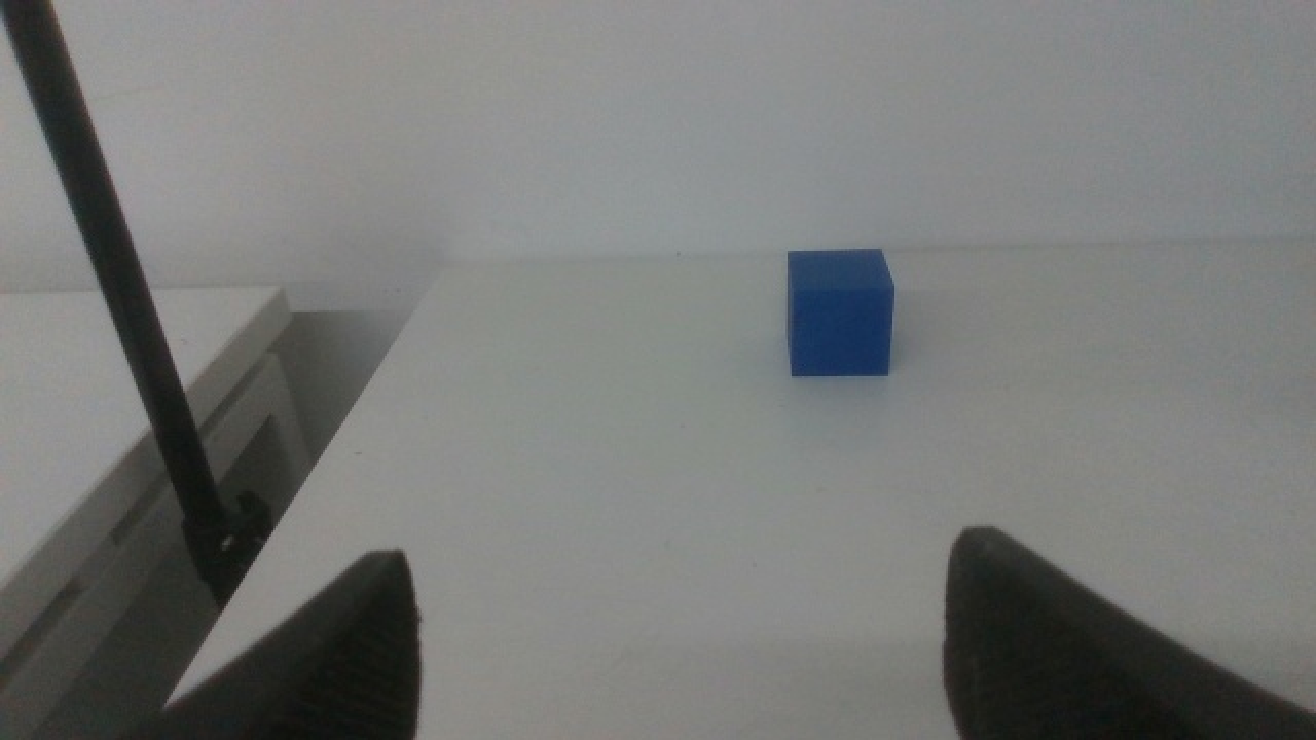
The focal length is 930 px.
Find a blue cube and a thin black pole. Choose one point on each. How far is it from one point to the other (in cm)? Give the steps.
Blue cube: pixel (839, 311), depth ≈ 45.5 cm
Thin black pole: pixel (126, 288), depth ≈ 40.6 cm
Gap across the image ≈ 31.9 cm
Depth gap = 45.5 - 40.6 = 4.9 cm
Distance = sqrt(gap across the image^2 + depth gap^2) = sqrt(31.9^2 + 4.9^2) = 32.3 cm
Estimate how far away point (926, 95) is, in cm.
56.5
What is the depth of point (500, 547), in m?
0.381
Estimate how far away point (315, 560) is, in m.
0.377
